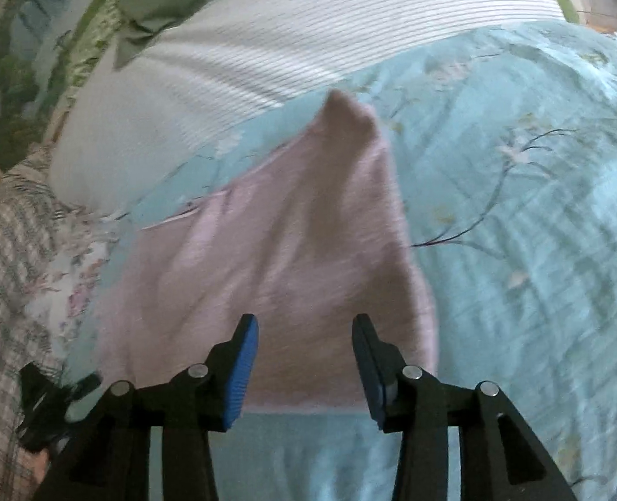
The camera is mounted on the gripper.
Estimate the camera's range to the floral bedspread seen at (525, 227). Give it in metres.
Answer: About 0.130 meters.
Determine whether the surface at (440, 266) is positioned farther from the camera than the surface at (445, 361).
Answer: Yes.
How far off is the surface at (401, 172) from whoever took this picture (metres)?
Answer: About 0.219 meters.
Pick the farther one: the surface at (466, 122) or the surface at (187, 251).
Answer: The surface at (187, 251).
